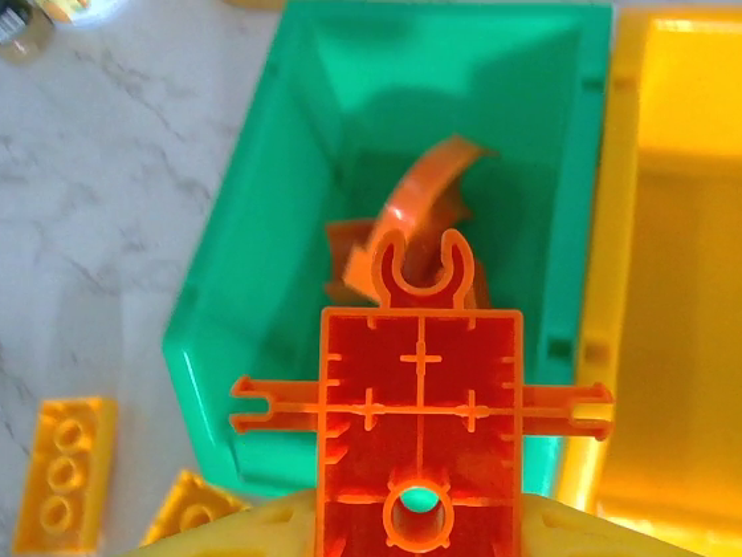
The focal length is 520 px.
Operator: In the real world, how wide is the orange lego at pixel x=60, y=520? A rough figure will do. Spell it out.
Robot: Three centimetres.
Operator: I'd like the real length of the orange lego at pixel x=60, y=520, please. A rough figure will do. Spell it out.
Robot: Six centimetres.
